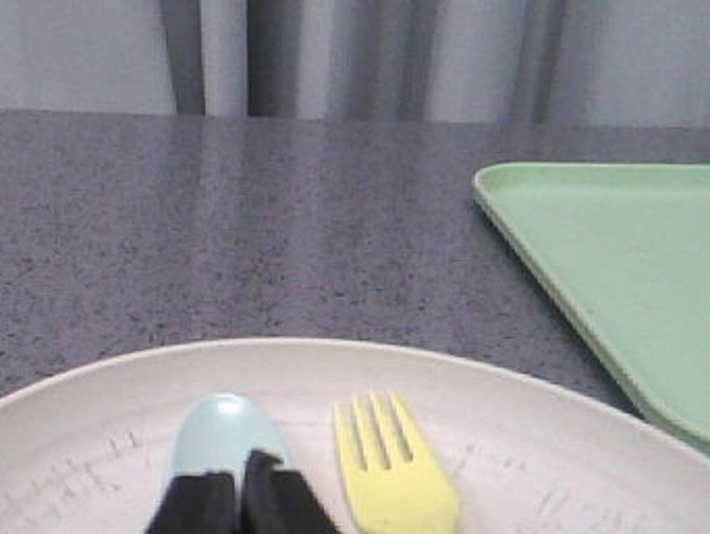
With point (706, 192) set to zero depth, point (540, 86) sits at 0.163 m.
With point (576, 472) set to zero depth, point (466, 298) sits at 0.126 m.
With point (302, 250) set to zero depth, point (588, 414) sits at -0.160 m.
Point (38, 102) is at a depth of 0.613 m.
